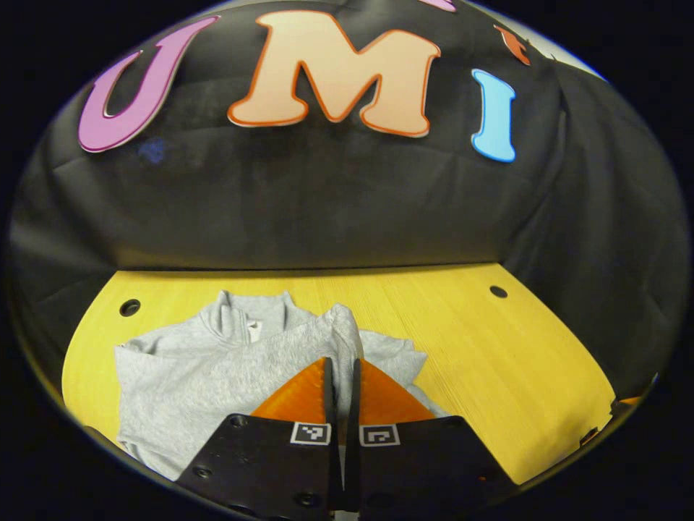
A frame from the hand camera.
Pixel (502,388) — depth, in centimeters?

approx. 26.0cm

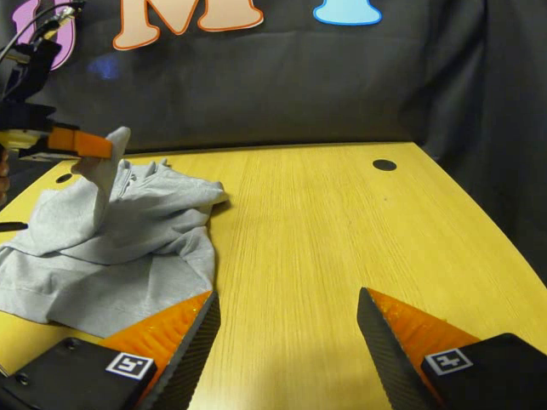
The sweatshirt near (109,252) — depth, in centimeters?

approx. 35.4cm

